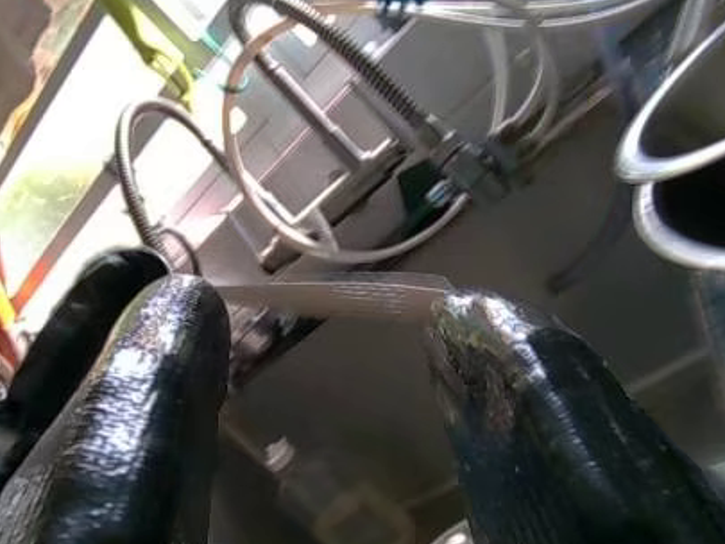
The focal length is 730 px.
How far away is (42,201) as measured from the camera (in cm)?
86.7

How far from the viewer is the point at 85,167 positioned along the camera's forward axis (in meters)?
0.83

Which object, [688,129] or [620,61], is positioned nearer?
[688,129]

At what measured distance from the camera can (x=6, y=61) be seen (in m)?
0.78

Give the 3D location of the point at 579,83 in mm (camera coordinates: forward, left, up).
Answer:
(549, -158, 139)

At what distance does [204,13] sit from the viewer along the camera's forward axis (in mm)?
698

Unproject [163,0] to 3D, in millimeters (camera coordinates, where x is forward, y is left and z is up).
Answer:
(686, 192, 261)

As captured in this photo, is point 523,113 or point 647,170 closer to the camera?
point 647,170

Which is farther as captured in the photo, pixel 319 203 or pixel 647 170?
pixel 319 203

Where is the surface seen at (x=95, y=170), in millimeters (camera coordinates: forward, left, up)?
(829, 316, 120)

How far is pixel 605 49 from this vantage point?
517 millimetres

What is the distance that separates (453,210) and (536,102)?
14.0cm

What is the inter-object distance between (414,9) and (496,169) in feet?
0.37

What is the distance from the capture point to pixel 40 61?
76.8 centimetres

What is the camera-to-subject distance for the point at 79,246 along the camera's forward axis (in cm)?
86.2

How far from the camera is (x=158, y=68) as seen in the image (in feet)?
2.30

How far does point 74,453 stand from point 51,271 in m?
0.91

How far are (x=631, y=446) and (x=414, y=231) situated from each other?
55.3 cm

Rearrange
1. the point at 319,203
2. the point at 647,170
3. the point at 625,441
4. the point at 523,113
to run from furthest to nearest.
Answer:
1. the point at 319,203
2. the point at 523,113
3. the point at 647,170
4. the point at 625,441

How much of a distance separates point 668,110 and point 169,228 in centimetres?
61.4

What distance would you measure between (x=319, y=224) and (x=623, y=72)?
262mm

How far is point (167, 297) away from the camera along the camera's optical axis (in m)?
0.08

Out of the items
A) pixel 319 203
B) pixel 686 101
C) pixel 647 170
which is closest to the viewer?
pixel 647 170
